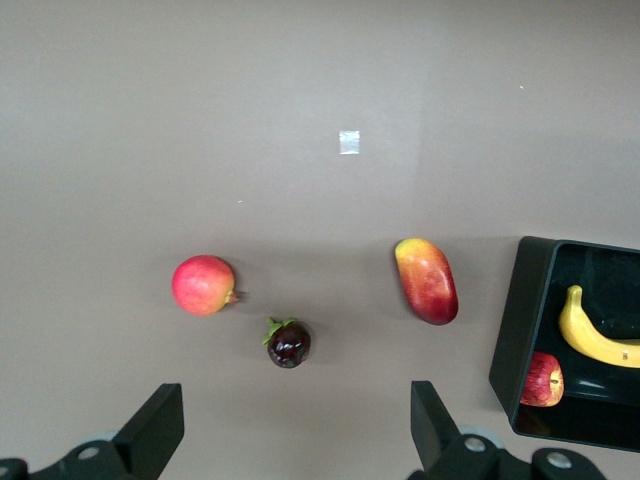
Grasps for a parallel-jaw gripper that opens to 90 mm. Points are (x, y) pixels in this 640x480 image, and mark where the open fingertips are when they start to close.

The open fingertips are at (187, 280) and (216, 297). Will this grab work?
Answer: No

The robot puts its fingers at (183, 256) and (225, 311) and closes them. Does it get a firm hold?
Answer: Yes

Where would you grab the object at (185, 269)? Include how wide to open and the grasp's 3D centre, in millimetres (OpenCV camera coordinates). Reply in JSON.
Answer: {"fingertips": [[181, 257], [227, 309]], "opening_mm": 90, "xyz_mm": [-155, 52, 508]}

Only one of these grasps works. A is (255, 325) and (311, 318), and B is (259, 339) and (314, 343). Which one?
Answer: B

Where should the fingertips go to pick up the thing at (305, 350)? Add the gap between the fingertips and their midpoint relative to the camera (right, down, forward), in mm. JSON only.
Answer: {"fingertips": [[258, 333], [316, 350]], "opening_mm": 84, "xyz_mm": [-49, 135, 537]}

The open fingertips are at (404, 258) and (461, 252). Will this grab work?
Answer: No

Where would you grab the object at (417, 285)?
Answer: [[395, 288], [457, 272]]

